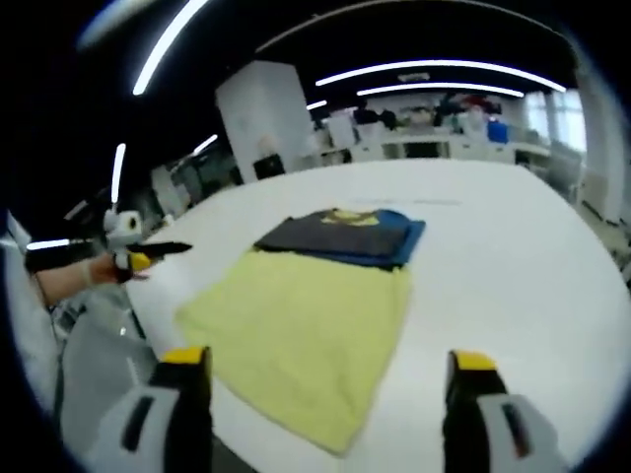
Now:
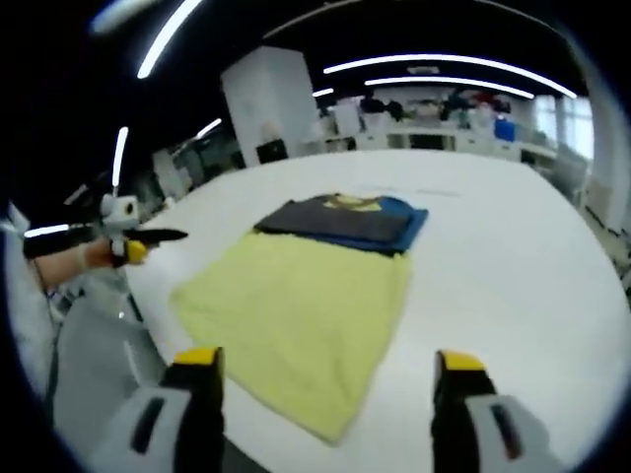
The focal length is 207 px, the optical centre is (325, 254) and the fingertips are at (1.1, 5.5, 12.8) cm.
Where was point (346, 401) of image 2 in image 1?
[351, 414]
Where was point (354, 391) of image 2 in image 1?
[358, 403]
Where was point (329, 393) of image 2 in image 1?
[333, 407]
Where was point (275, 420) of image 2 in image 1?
[279, 433]
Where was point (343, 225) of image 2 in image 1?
[342, 240]
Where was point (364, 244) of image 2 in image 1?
[363, 260]
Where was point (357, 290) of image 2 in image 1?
[358, 305]
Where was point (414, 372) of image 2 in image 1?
[418, 384]
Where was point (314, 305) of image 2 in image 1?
[315, 322]
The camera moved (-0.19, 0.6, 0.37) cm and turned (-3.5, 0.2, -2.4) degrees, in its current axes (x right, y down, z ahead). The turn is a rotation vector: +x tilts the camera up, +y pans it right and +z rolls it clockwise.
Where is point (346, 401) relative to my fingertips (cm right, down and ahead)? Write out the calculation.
In image 1: (351, 414)
Lens distortion: too large to triangulate
Depth by eye ≈ 14.3 cm
Right of the camera ≈ 1.8 cm
Down from the camera ≈ 12.5 cm
Offset = (right, down, depth) − fingertips = (1.8, 12.5, 14.3) − (1.1, 5.5, 12.8) = (0.7, 7.0, 1.5) cm
Would closing now pinch that exact spot? no
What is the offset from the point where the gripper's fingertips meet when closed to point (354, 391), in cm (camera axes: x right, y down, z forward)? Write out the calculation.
In image 1: (358, 403)
Lens distortion: too large to triangulate
Depth by eye ≈ 14.9 cm
Right of the camera ≈ 2.5 cm
Down from the camera ≈ 11.9 cm
Offset = (right, down, depth) − fingertips = (2.5, 11.9, 14.9) − (1.1, 5.5, 12.8) = (1.4, 6.4, 2.1) cm
Would closing now pinch that exact spot? no
